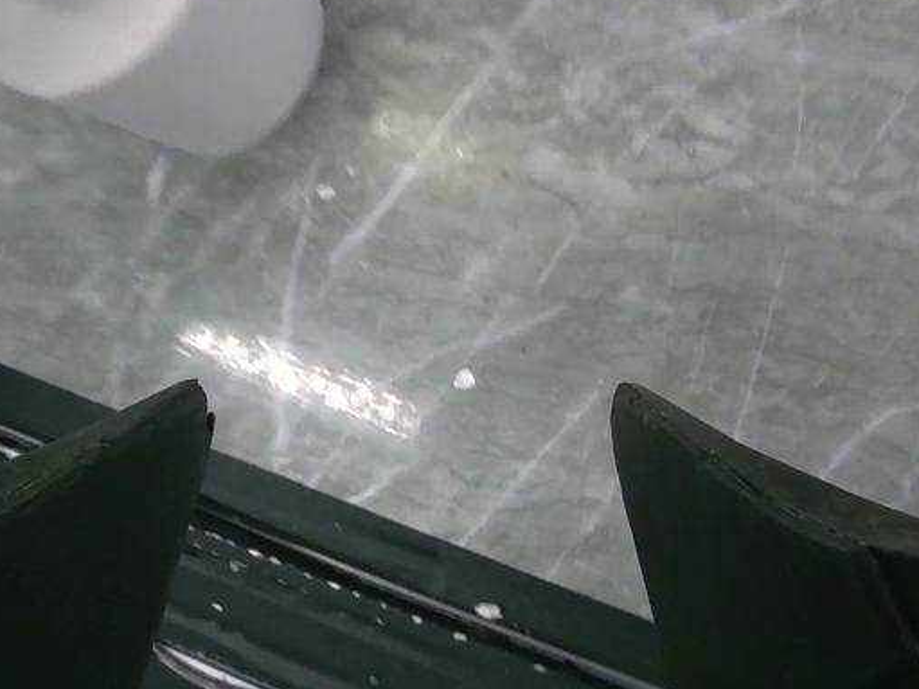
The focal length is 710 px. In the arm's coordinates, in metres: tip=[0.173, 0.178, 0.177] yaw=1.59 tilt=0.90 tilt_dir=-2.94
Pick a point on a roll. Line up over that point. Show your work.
Roll: pixel (157, 11)
Where the gripper would land: (511, 358)
Gap right in the image ≈ -0.101 m
Gap up in the image ≈ 0.119 m
Image right, in the arm's axes = (cos(yaw), sin(yaw)) = (cos(1.59), sin(1.59)) = (-0.019, 1.000)
Image up, in the arm's axes = (-sin(yaw), cos(yaw)) = (-1.000, -0.019)
Move = gap right * image right + gap up * image up = -0.101 * (-0.019, 1.000) + 0.119 * (-1.000, -0.019) = (-0.117, -0.103) m
Goal = tip + move = (0.173, 0.178) + (-0.117, -0.103) = (0.056, 0.075) m
Distance to move = sqrt((-0.117)^2 + (-0.103)^2) = 0.156 m
Lined up before the move (within 0.02 m)? 0.156 >= 0.02, so no
